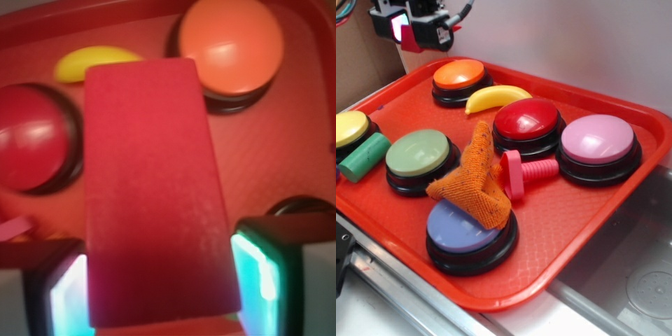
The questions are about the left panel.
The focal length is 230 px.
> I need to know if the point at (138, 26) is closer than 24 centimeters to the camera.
yep
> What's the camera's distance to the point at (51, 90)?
The image puts the point at (51, 90) at a depth of 15.4 centimeters.
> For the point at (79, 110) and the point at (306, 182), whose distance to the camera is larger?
Ranking the point at (79, 110) and the point at (306, 182) by depth, the farther comes out as the point at (306, 182).
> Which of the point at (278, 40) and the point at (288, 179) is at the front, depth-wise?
Between the point at (288, 179) and the point at (278, 40), the nearer to the camera turns out to be the point at (278, 40).
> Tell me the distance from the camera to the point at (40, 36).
Seen from the camera, the point at (40, 36) lies at a depth of 16.4 centimeters.
